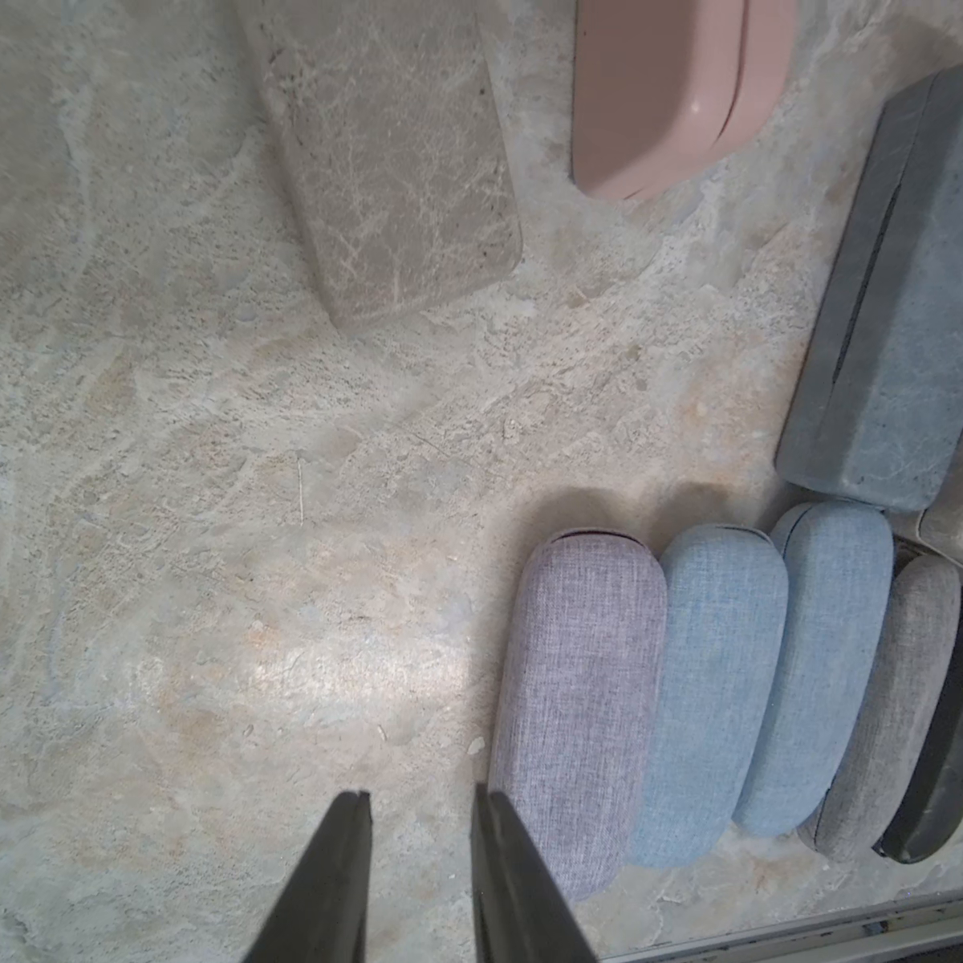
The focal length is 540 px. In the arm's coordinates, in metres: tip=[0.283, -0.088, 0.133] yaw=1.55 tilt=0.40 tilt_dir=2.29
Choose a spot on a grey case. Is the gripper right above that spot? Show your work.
Grey case: pixel (956, 185)
Spot straight below the gripper: (331, 577)
Offset right in the image ≈ 0.246 m
Offset up in the image ≈ 0.141 m
Image right, in the arm's axes = (cos(yaw), sin(yaw)) = (cos(1.55), sin(1.55)) = (0.021, 1.000)
Image up, in the arm's axes = (-sin(yaw), cos(yaw)) = (-1.000, 0.021)
Move = offset right * image right + offset up * image up = 0.246 * (0.021, 1.000) + 0.141 * (-1.000, 0.021) = (-0.136, 0.249) m
New position = tip + move = (0.283, -0.088) + (-0.136, 0.249) = (0.147, 0.161) m
Length of the move = sqrt((-0.136)^2 + 0.249^2) = 0.284 m
Lined up (within 0.02 m)? 0.284 >= 0.02, so no
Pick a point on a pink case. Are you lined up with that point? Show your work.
Pink case: pixel (679, 65)
Spot straight below the gripper: (331, 577)
Offset right in the image ≈ 0.088 m
Offset up in the image ≈ 0.147 m
Image right, in the arm's axes = (cos(yaw), sin(yaw)) = (cos(1.55), sin(1.55)) = (0.021, 1.000)
Image up, in the arm's axes = (-sin(yaw), cos(yaw)) = (-1.000, 0.021)
Move = offset right * image right + offset up * image up = 0.088 * (0.021, 1.000) + 0.147 * (-1.000, 0.021) = (-0.145, 0.091) m
New position = tip + move = (0.283, -0.088) + (-0.145, 0.091) = (0.138, 0.003) m
Length of the move = sqrt((-0.145)^2 + 0.091^2) = 0.171 m
Lined up (within 0.02 m)? 0.171 >= 0.02, so no
